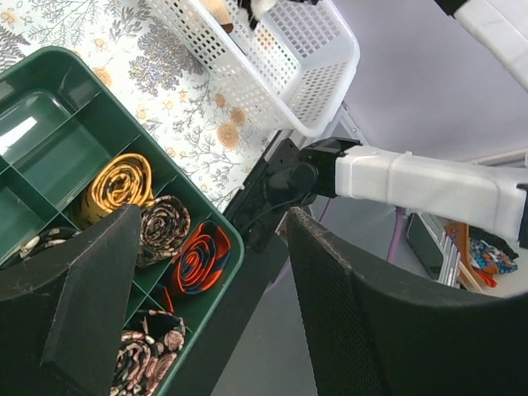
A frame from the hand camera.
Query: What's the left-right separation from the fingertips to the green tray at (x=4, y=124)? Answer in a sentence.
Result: The side-to-side move that centers the gripper on the green tray at (x=4, y=124) is 8.6 inches left.
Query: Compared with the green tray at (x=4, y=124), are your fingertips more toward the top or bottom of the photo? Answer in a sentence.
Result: The fingertips are nearer the bottom of the photo than the green tray at (x=4, y=124).
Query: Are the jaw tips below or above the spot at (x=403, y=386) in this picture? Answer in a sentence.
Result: The jaw tips appear above the spot at (x=403, y=386) in the picture.
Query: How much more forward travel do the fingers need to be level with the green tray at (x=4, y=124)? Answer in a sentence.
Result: Measured along the approach axis, the fingertips are short of the green tray at (x=4, y=124) by 8.3 inches.
